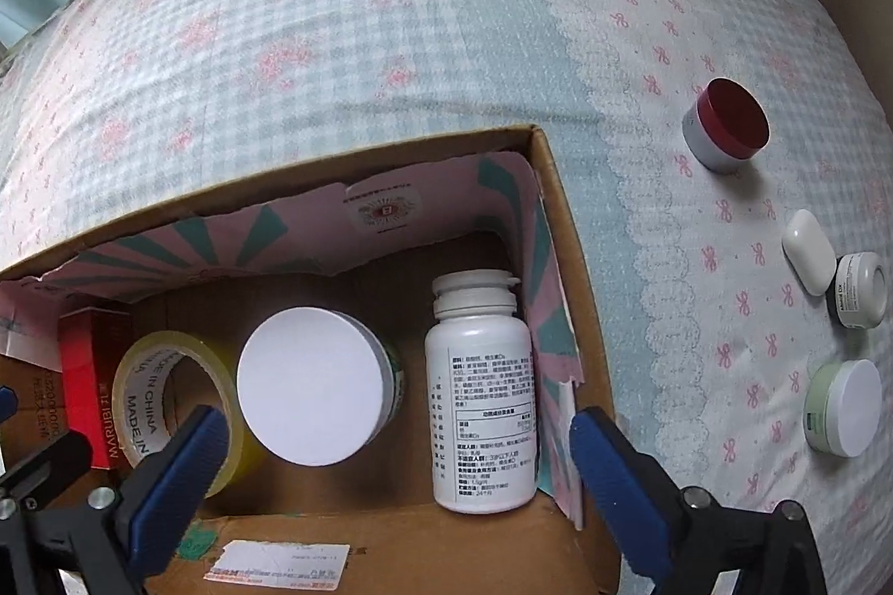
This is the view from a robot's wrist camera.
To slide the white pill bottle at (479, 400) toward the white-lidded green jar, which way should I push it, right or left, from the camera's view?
Left

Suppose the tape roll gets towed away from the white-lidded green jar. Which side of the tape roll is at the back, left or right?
Right

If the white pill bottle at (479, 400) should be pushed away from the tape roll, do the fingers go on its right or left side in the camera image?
Left

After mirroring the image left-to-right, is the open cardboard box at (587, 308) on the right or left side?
Left

